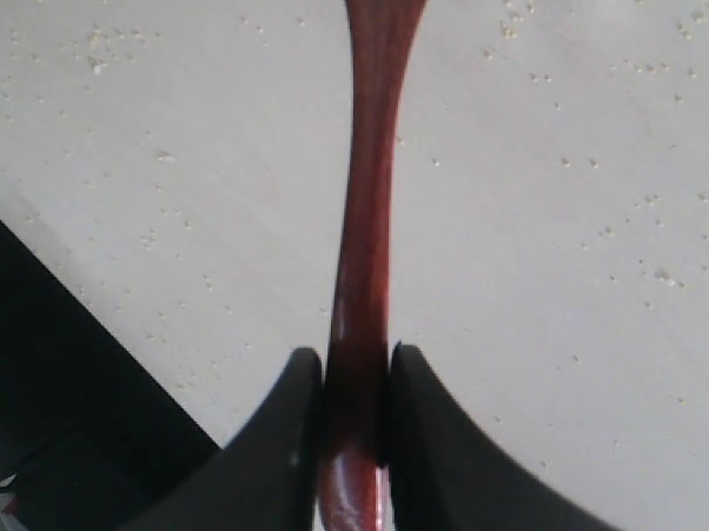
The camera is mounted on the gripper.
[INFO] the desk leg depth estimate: No desk leg in this image.
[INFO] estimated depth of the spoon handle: 114 mm.
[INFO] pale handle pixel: Not in frame.
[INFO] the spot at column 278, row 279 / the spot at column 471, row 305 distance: 88 mm.
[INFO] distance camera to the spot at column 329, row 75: 229 mm.
